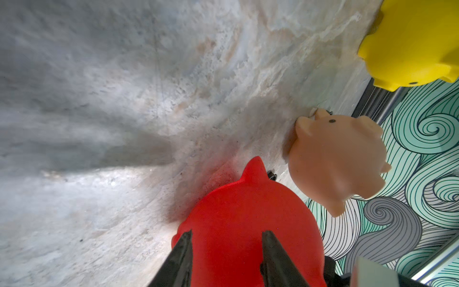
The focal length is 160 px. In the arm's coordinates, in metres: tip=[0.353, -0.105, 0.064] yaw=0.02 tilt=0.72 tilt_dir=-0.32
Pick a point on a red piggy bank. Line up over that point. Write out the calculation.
Red piggy bank: pixel (248, 224)
Going straight down, the gripper lands at: (182, 179)
Error right in the picture ≈ 0.019 m
Error up in the picture ≈ -0.008 m
Picture right, in the arm's axes = (cos(yaw), sin(yaw)) = (cos(0.02), sin(0.02)) = (1.000, 0.020)
Picture up, in the arm's axes = (-sin(yaw), cos(yaw)) = (-0.020, 1.000)
Move = error right × picture right + error up × picture up = 0.019 × (1.000, 0.020) + (-0.008) × (-0.020, 1.000) = (0.019, -0.008) m
Target = tip + move = (0.353, -0.105) + (0.019, -0.008) = (0.372, -0.113) m
Distance to move = √(0.019² + (-0.008)²) = 0.021 m
Already lined up (within 0.02 m)? 0.021 ≥ 0.02, so no
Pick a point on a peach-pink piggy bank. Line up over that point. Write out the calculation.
Peach-pink piggy bank: pixel (335, 159)
Going straight down, the gripper lands at: (182, 179)
Error right in the picture ≈ 0.156 m
Error up in the picture ≈ -0.031 m, after correcting for the viewing angle (in raw pixels, the point is above the landing spot)
Picture right, in the arm's axes = (cos(yaw), sin(yaw)) = (cos(0.02), sin(0.02)) = (1.000, 0.020)
Picture up, in the arm's axes = (-sin(yaw), cos(yaw)) = (-0.020, 1.000)
Move = error right × picture right + error up × picture up = 0.156 × (1.000, 0.020) + (-0.031) × (-0.020, 1.000) = (0.157, -0.028) m
Target = tip + move = (0.353, -0.105) + (0.157, -0.028) = (0.510, -0.133) m
Distance to move = √(0.157² + (-0.028)²) = 0.159 m
Already lined up (within 0.02 m)? 0.159 ≥ 0.02, so no
